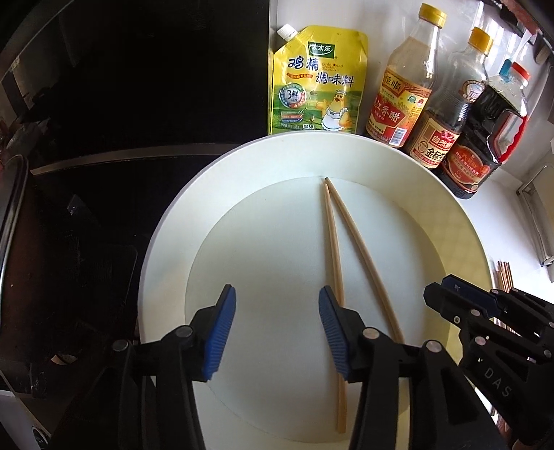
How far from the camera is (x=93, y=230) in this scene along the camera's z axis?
0.186 meters

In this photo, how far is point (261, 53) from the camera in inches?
6.90

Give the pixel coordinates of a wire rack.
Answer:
[545,224]

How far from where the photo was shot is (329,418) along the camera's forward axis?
0.123 meters

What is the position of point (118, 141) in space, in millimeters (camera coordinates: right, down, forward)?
(-254, -138, 270)

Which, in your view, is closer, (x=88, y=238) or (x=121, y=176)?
(x=88, y=238)

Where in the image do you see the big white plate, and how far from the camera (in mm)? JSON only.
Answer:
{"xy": [162, 267], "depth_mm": 141}

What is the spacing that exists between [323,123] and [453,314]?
27.4 cm

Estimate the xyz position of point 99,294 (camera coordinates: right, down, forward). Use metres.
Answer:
(-0.183, 0.069, 0.164)

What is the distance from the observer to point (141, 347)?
2.65 inches

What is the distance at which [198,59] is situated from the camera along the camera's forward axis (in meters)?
0.177

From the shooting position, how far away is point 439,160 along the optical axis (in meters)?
0.257

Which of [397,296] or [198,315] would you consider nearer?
[198,315]

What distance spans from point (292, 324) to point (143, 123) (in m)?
0.312

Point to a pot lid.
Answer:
(7, 245)

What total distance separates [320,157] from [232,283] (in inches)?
5.85

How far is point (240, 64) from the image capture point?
0.185m

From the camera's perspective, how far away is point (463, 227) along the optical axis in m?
0.163

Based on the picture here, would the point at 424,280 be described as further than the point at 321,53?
No

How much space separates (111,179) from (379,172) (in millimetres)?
366
